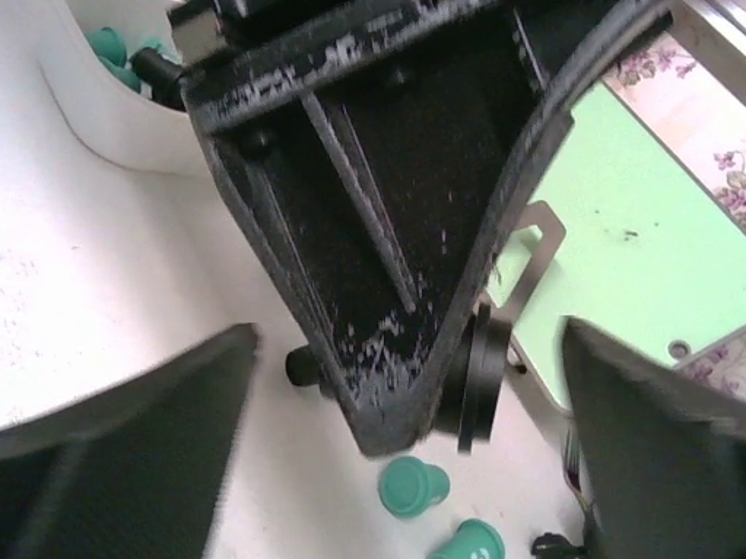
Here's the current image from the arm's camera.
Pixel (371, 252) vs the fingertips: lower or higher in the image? Higher
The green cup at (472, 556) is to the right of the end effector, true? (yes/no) Yes
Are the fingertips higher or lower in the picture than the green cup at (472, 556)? Higher
